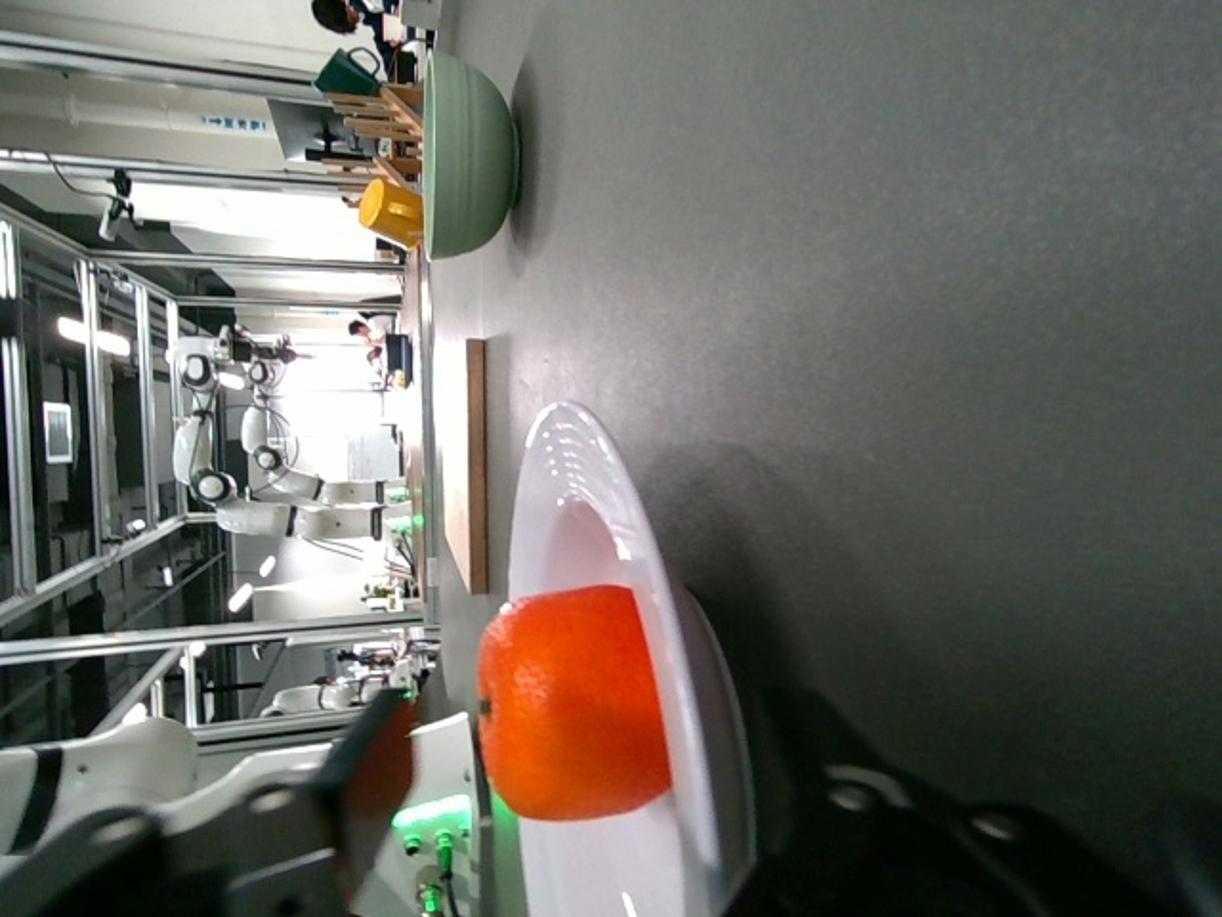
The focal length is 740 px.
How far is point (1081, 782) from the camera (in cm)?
9.7
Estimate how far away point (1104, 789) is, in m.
0.09
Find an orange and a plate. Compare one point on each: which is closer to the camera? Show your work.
Orange: pixel (569, 711), depth ≈ 18.5 cm
Plate: pixel (604, 860), depth ≈ 25.8 cm
Depths: 18.5 < 25.8
Closer: orange
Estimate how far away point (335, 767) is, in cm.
12.1
